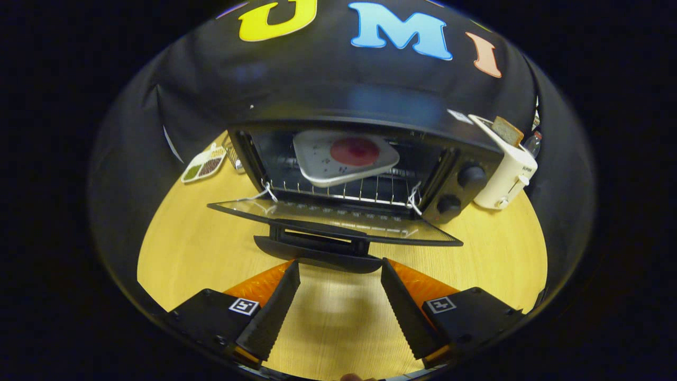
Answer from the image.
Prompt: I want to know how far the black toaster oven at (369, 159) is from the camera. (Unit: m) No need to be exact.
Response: 0.26

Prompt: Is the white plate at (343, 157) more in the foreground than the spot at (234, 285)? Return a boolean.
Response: False

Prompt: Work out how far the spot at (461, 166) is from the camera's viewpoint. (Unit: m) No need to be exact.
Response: 0.14

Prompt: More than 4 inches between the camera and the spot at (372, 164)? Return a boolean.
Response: True

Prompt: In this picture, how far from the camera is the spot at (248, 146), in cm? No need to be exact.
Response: 17

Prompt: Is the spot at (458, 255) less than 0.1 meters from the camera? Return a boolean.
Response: False

